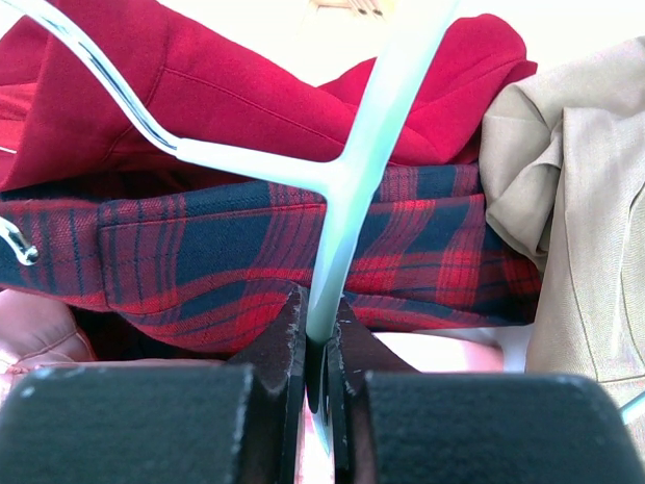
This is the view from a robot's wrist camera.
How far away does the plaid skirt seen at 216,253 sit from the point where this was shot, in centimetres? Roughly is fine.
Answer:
It's 19 centimetres away.
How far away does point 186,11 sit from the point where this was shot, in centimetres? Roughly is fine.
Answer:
It's 53 centimetres away.
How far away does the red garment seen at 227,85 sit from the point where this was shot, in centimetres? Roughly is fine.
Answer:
It's 19 centimetres away.
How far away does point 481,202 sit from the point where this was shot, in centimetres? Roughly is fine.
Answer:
It's 31 centimetres away.
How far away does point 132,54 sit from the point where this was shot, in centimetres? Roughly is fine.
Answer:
It's 16 centimetres away.
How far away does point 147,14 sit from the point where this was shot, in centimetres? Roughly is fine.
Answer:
It's 16 centimetres away.
